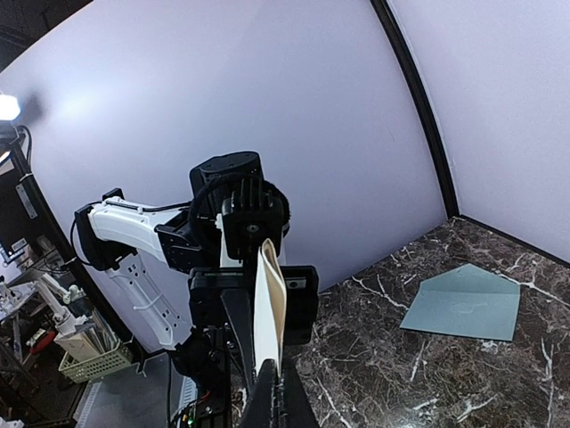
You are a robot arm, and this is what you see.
Depth reading at the point at column 234, row 288?

21.2 centimetres

Can you see whether the point at column 400, row 31 or the point at column 49, row 340 is farther from the camera?

The point at column 49, row 340

Judge whether the point at column 147, row 226 lies more than 57 centimetres away from the camera. Reply YES or NO.

NO

